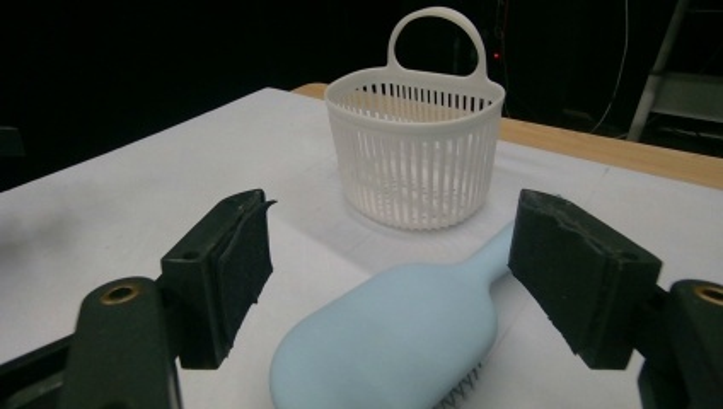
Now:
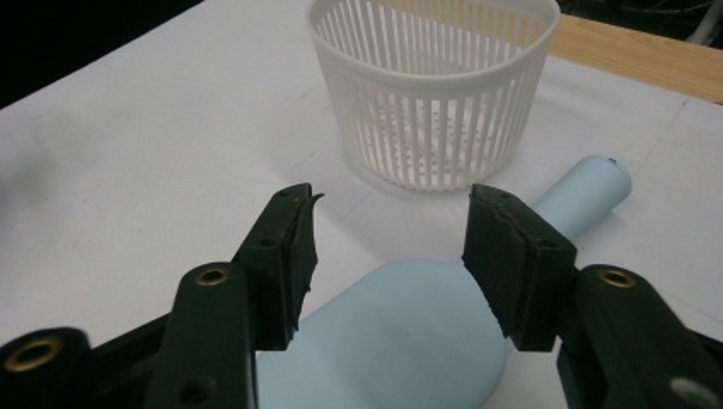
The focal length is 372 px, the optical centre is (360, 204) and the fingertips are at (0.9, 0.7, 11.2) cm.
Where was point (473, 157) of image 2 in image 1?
[452, 207]
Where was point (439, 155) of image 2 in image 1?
[426, 206]
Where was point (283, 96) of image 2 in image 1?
[291, 169]
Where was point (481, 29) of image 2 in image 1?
[451, 109]
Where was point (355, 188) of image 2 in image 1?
[357, 231]
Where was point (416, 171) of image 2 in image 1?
[409, 215]
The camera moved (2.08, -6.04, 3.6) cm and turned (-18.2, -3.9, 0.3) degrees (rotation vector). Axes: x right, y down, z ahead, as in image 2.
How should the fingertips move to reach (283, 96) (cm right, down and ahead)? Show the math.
In image 1: (291, 169)
Lens distortion: small
With the camera's turn undone = (291, 169) rotated by (18.2, 3.9, -0.3) degrees = (312, 43)
Parallax in y = 43 - 96 = -53 px
Pixels from centre = 43 - 204 = -161 px
Depth = (focal length * move down - pixels from centre * move ahead) / parallax = (372 * (-6.04) - (-161) * 3.6) / (-53) = (-2246.88 - (-579.6)) / (-53) = -1667.28 / (-53) = 31.5 cm
Right of the camera = (x - centre x) * depth / focal length = (283 - 360) * 31.5 / 372 = -6.5 cm
Down from the camera = (y - centre y) * depth / focal length = (96 - 204) * 31.5 / 372 = -9.1 cm
Offset = (right, down, depth) - fingertips = (-6.5, -9.1, 31.5) - (0.9, 0.7, 11.2) = (-7.4, -9.8, 20.3) cm
Between the fingers? no
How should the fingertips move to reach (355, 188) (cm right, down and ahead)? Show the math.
In image 1: (357, 231)
Lens distortion: small
With the camera's turn undone = (357, 231) rotated by (18.2, 3.9, -0.3) degrees = (383, 111)
Parallax in y = 111 - 188 = -77 px
Pixels from centre = 111 - 204 = -93 px
Depth = (focal length * move down - pixels from centre * move ahead) / parallax = (372 * (-6.04) - (-93) * 3.6) / (-77) = (-2246.88 - (-334.8)) / (-77) = -1912.08 / (-77) = 24.8 cm
Right of the camera = (x - centre x) * depth / focal length = (355 - 360) * 24.8 / 372 = -0.3 cm
Down from the camera = (y - centre y) * depth / focal length = (188 - 204) * 24.8 / 372 = -1.1 cm
Offset = (right, down, depth) - fingertips = (-0.3, -1.1, 24.8) - (0.9, 0.7, 11.2) = (-1.2, -1.8, 13.6) cm
Between the fingers? no
